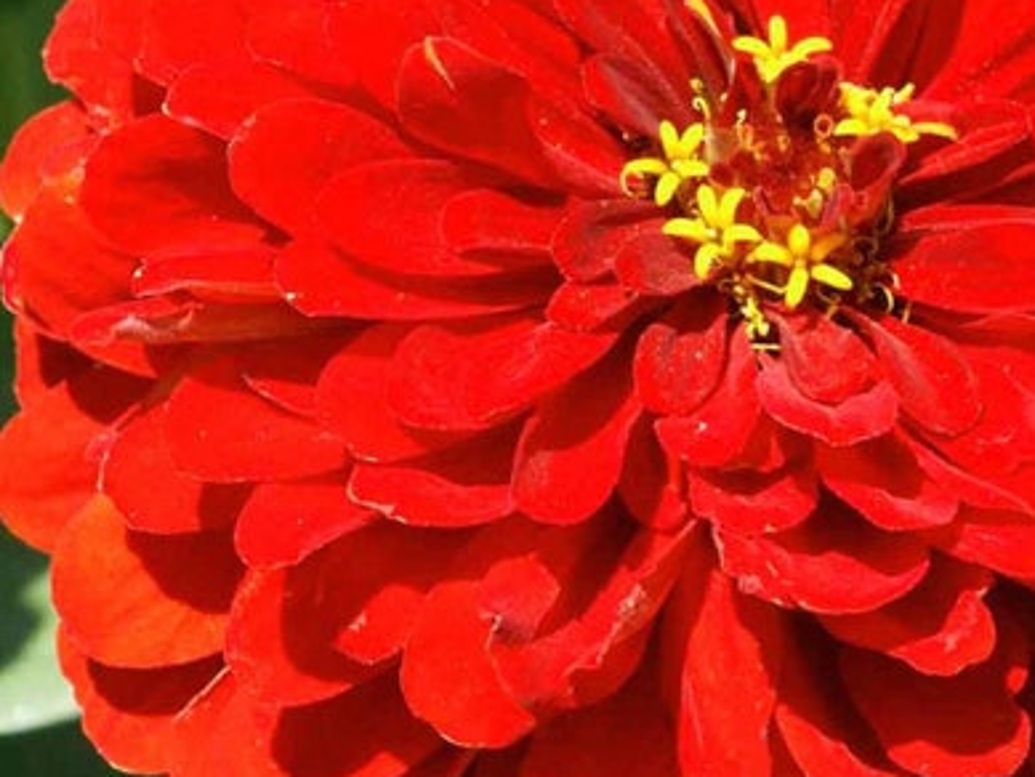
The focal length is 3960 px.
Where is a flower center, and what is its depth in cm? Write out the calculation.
Location: (783, 174)
Edges: (772, 17), (796, 307)
Apparent size = sqrt((796 - 772)^2 + (307 - 17)^2) = 291 px
True size ≈ 1.9 cm
Depth = focal length * true size / apparent size = 3960 * 1.9 / 291 = 25.9 cm
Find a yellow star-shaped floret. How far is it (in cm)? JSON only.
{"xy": [884, 115], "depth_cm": 25.7}
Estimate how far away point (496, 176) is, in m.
0.25
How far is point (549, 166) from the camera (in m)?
0.25
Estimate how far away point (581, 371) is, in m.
0.25
